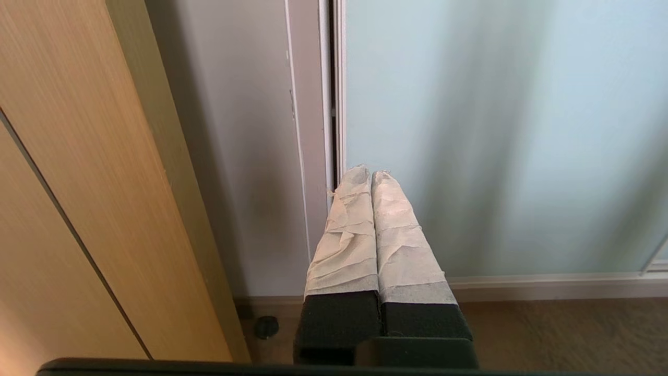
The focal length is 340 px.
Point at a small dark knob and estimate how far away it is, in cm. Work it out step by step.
Location: (265, 327)
Edges: (252, 327), (279, 327)
Span in pixels = 279 - 252 = 27 px
Physical span ≈ 6.6 cm
Distance from the camera = focal length × physical span / span in pixels = 340 × 6.6 / 27 = 83.1 cm
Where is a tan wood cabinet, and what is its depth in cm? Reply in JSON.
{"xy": [78, 198], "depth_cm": 32.2}
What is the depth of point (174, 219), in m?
0.32
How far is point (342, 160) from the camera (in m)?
0.67
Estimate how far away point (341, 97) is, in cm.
59.9
